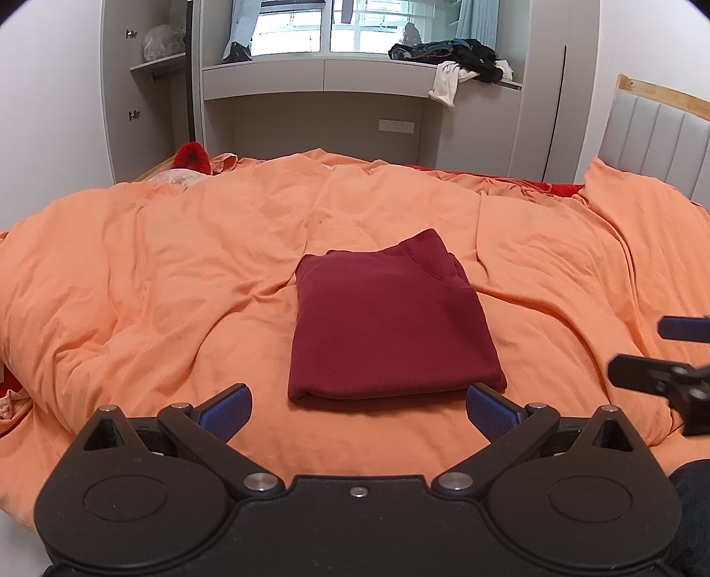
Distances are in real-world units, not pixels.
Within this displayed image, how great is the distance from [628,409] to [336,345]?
384mm

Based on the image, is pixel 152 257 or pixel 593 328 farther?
pixel 152 257

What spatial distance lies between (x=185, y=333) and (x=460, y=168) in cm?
196.1

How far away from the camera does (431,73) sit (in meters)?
1.485

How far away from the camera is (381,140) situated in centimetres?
222.3

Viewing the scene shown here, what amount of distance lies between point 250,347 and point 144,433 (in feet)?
0.818

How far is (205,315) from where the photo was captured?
35.6 cm

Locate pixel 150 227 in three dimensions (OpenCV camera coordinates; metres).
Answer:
(-0.438, -0.172, 0.578)

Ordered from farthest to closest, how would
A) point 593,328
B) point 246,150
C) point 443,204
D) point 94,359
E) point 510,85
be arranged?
point 246,150
point 510,85
point 443,204
point 593,328
point 94,359

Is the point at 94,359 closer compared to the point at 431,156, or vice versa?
the point at 94,359

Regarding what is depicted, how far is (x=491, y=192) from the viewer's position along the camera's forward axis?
3.836 feet

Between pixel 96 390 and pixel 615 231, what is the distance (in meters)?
0.993

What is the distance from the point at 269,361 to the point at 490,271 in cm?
35.1

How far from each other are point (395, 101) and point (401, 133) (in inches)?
9.82

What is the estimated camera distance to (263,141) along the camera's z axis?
215.6cm

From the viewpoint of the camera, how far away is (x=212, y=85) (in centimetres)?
144.5

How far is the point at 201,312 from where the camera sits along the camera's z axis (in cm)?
35.7

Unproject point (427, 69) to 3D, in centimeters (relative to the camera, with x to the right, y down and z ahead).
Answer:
(37.3, -133.6, 147.0)

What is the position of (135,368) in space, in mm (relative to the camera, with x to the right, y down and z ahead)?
(-243, 63, 295)

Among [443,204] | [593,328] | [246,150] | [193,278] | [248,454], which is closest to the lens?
[248,454]

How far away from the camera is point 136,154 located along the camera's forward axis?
64.52 inches

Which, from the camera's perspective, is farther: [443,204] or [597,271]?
[443,204]

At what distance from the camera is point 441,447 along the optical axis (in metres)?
0.272
